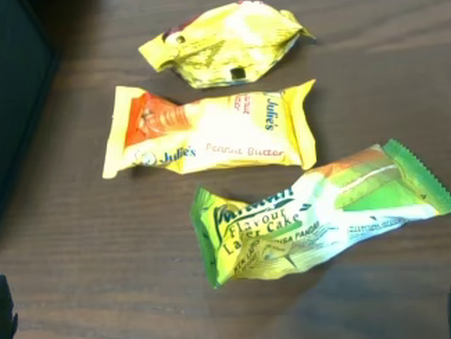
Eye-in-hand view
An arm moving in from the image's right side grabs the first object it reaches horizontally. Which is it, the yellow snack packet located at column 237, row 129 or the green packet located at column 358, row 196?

the green packet

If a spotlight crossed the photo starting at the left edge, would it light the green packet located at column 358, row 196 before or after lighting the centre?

after

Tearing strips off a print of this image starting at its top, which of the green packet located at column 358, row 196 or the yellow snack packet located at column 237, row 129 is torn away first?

the yellow snack packet

